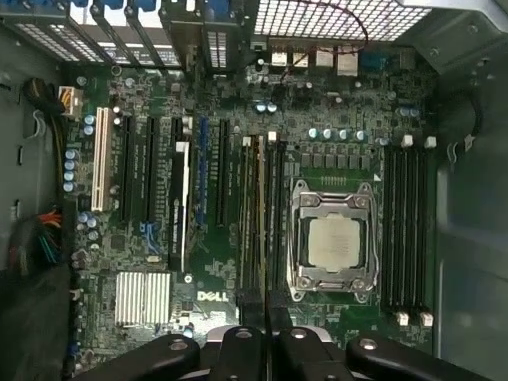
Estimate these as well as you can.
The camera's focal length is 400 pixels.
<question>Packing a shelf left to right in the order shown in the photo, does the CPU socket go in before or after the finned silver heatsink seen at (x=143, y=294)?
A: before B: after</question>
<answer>B</answer>
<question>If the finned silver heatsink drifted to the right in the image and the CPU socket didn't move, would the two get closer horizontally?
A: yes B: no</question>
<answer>A</answer>
